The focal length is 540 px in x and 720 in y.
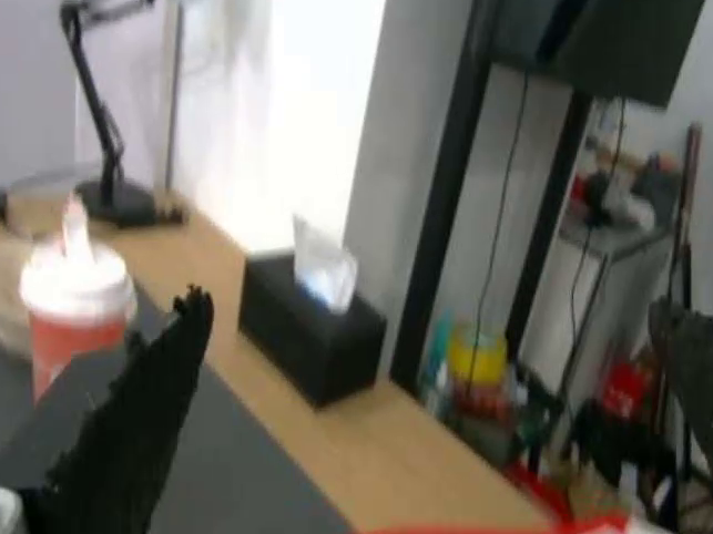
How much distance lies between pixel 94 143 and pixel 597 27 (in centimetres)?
121.4

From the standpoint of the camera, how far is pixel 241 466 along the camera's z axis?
0.650m

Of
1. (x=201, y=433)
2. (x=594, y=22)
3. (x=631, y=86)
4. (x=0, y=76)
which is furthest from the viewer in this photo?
(x=0, y=76)

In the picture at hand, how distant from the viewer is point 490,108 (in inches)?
39.96

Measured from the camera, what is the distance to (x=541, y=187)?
132.5 centimetres

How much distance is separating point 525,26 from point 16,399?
2.555 feet

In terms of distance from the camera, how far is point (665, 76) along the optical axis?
4.069 feet

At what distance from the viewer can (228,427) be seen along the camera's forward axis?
2.299ft

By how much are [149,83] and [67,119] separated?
36.6 cm

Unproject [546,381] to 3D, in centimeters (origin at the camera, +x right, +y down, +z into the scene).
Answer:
(66.5, 30.2, 183.4)

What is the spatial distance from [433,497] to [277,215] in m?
0.526

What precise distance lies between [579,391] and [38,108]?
1961mm

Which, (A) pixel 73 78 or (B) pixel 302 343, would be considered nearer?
(B) pixel 302 343

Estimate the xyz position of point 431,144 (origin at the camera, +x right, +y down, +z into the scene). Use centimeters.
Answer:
(14.1, -17.0, 100.4)

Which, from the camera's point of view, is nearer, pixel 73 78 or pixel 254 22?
pixel 254 22

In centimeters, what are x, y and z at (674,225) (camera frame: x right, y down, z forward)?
(140.2, -13.9, 228.8)

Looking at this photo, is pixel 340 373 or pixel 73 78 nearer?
pixel 340 373

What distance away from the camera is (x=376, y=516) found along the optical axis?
25.17 inches

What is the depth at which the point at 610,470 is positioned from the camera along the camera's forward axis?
199.3 cm

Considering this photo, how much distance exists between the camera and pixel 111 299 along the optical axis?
0.490 meters

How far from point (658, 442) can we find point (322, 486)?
6.599ft

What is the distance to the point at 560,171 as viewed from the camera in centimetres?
131.9

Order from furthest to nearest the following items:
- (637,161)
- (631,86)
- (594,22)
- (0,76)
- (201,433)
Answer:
(637,161), (0,76), (631,86), (594,22), (201,433)
